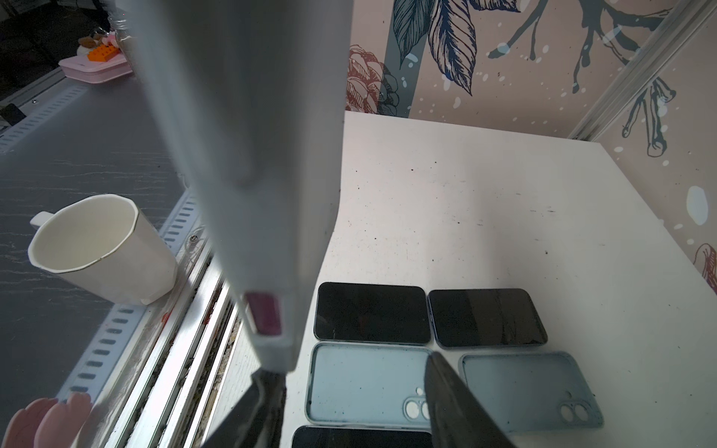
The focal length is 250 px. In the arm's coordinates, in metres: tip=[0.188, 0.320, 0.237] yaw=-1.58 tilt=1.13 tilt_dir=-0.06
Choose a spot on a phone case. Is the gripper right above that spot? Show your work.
Phone case: at (367, 388)
Spot straight below the gripper: (332, 407)
Offset right in the picture ≈ 0.038 m
Offset up in the picture ≈ 0.017 m
Picture right, in the arm's axes = (cos(yaw), sin(yaw)) = (cos(-1.58), sin(-1.58)) = (-0.009, -1.000)
Picture up, in the arm's axes = (-sin(yaw), cos(yaw)) = (1.000, -0.009)
Move = offset right × picture right + offset up × picture up = 0.038 × (-0.009, -1.000) + 0.017 × (1.000, -0.009) = (0.017, -0.038) m
Goal = tip + move = (0.188, 0.320) + (0.017, -0.038) = (0.205, 0.282) m
Distance to move = √(0.017² + (-0.038)²) = 0.042 m
Lined up (within 0.02 m)? 0.042 ≥ 0.02, so no
